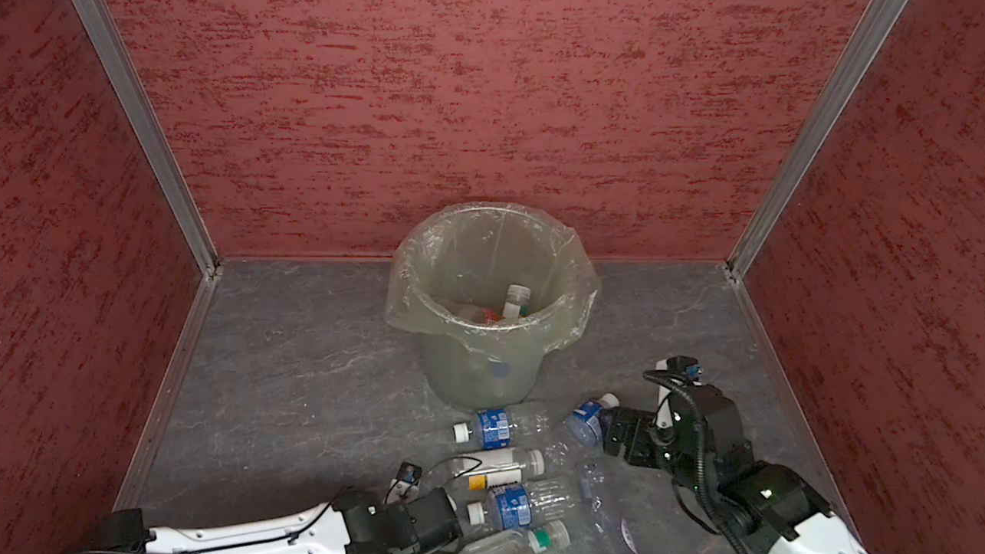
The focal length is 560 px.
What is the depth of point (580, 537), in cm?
86.6
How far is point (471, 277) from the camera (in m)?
1.008
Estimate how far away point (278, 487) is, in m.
0.918
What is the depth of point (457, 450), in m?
0.958
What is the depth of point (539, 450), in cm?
91.6
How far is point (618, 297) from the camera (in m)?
1.178
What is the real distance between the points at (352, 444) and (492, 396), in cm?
25.8
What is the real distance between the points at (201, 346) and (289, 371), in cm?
20.1
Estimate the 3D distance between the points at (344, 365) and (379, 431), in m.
0.161
